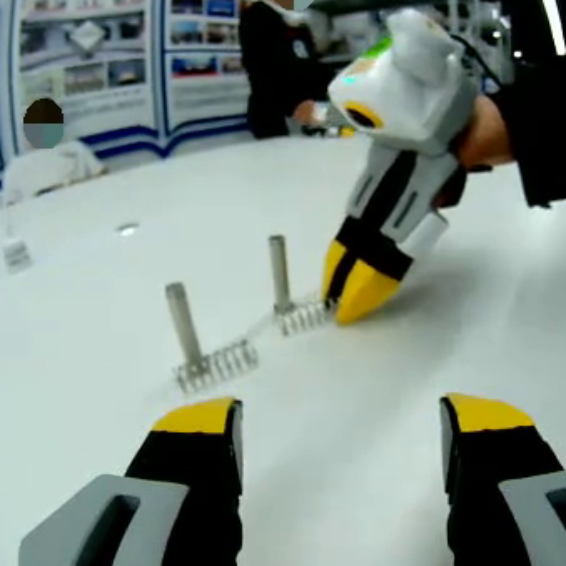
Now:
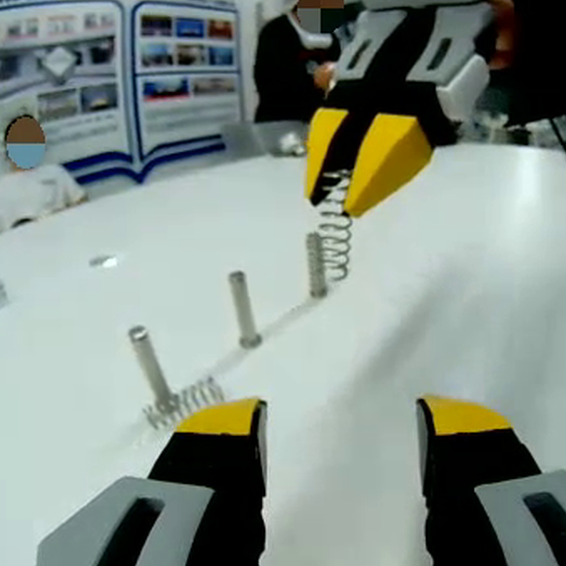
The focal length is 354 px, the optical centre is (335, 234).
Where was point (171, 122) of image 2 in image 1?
[199, 99]
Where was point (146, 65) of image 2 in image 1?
[175, 42]
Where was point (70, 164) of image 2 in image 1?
[95, 137]
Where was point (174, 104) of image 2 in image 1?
[202, 81]
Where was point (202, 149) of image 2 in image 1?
[230, 127]
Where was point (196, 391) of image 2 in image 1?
[228, 353]
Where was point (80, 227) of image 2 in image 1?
[106, 196]
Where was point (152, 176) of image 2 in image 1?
[178, 151]
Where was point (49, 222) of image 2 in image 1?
[72, 192]
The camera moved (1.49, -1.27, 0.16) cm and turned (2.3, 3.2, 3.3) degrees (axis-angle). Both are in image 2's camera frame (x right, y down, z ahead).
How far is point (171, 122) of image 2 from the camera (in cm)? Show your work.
Match in image 1: (199, 99)
Lens distortion: too large to triangulate
Depth by eye ≈ 216.7 cm
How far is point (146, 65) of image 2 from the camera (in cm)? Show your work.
Match in image 1: (175, 42)
Lens distortion: too large to triangulate
Depth by eye ≈ 189.2 cm
